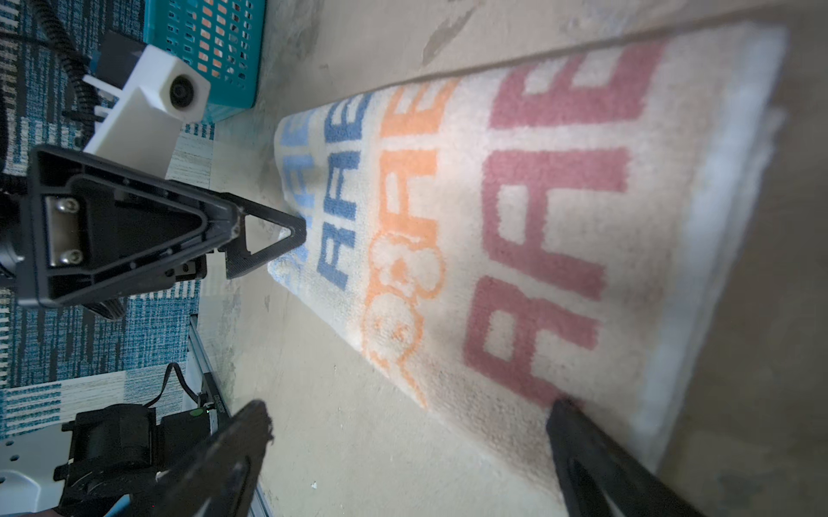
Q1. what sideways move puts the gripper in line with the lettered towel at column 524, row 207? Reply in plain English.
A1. Maybe 4.1cm to the right.

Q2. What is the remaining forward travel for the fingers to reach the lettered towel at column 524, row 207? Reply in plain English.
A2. 3.4cm ahead.

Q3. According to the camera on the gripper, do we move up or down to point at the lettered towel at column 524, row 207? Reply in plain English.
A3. Looks like up.

